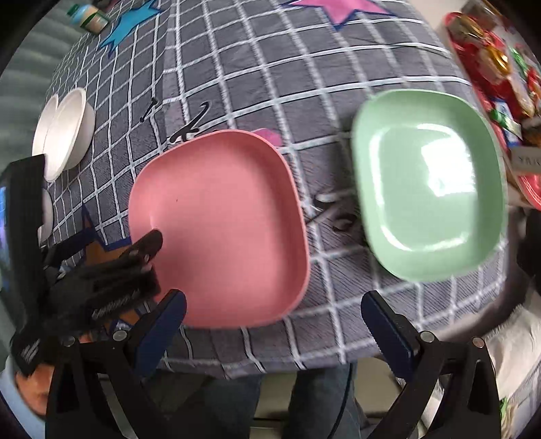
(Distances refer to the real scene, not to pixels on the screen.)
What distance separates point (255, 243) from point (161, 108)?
0.547 feet

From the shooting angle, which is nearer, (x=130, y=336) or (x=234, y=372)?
(x=130, y=336)

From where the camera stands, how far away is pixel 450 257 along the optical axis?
0.13 m

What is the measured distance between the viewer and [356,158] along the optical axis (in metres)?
0.13

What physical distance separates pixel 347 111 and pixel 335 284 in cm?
14.0

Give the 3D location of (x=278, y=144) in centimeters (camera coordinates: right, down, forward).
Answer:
(0.6, -5.9, 15.6)

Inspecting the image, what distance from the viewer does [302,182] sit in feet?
0.51

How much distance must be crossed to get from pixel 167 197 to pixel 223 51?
0.505 ft

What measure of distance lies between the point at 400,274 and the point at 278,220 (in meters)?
0.10

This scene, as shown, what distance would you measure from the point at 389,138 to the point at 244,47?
0.512 feet

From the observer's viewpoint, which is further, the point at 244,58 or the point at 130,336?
the point at 244,58

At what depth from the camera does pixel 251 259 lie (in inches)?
6.48

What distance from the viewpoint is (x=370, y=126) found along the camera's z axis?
135 millimetres

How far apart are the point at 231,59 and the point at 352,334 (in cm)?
27.8

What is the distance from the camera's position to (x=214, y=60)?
0.16 m

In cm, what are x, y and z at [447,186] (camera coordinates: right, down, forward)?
(15.1, -3.0, 13.0)

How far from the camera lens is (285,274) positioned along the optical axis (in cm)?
16.0

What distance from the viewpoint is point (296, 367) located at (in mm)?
166

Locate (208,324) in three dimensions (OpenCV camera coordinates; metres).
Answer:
(-0.056, 0.095, 0.167)

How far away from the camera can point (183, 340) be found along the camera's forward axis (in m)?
0.18
